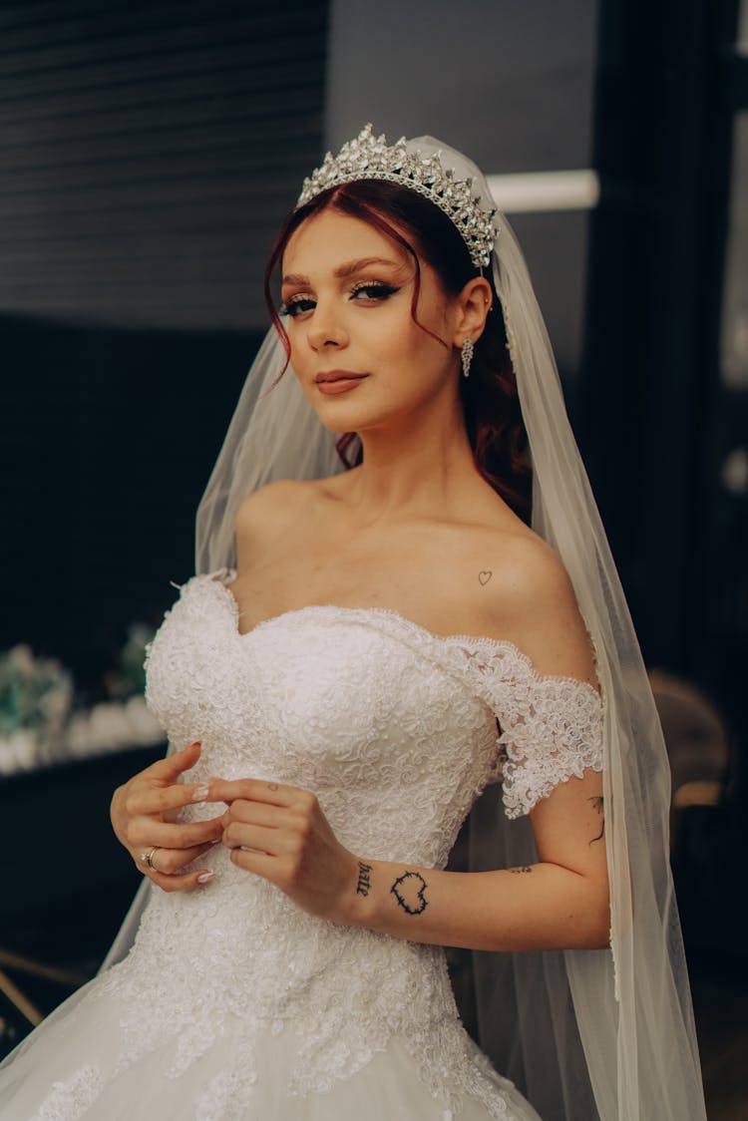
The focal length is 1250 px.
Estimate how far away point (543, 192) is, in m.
3.789
